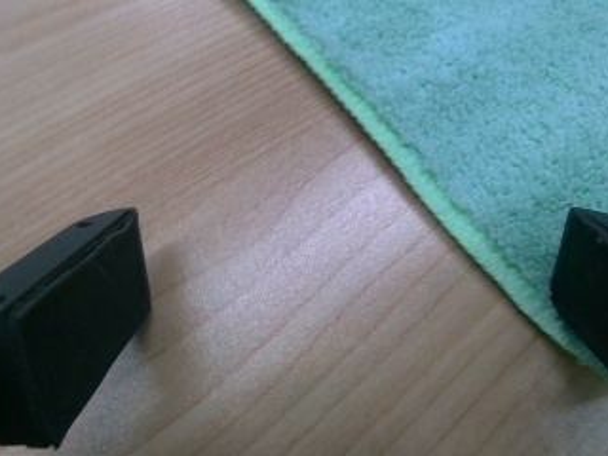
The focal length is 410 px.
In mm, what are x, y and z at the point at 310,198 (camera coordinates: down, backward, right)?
(-8, -106, 2)

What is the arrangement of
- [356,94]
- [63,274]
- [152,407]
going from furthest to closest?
[356,94] > [152,407] > [63,274]

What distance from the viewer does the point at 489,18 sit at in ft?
0.393

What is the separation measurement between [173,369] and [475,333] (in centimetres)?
6.9

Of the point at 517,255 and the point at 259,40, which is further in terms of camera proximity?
the point at 259,40

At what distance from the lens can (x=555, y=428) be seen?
0.281 ft

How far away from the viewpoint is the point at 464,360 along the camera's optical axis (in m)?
0.091

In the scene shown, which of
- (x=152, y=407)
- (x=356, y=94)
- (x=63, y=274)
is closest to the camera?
(x=63, y=274)

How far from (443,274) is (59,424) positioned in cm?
8.0

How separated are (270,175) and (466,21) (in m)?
0.075

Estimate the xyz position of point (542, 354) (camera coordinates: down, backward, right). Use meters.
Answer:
(0.029, -0.091, 0.054)

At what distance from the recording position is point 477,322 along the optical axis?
94 millimetres

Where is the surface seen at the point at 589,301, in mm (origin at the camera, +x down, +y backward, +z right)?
(14, -74, 53)

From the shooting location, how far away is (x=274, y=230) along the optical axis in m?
0.103

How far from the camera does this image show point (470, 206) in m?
0.102

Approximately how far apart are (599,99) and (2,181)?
6.03 inches

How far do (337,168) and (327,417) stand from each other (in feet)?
0.197

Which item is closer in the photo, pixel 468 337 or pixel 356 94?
pixel 468 337

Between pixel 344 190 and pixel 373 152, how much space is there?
0.54 inches

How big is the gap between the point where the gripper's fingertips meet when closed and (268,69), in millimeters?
55

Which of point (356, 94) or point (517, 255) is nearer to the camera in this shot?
point (517, 255)

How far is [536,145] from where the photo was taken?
9.4 centimetres

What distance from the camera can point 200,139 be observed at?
0.113 m

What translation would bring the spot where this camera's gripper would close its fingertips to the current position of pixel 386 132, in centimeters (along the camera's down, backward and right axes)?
(-2.8, 0.0, 0.7)

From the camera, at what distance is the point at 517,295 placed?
0.310 ft

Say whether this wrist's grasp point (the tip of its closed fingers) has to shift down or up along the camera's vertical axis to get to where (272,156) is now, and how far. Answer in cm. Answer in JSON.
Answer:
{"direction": "up", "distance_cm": 2.1}

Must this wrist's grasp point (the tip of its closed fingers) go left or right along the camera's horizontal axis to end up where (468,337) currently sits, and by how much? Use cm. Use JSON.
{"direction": "right", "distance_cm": 2.3}
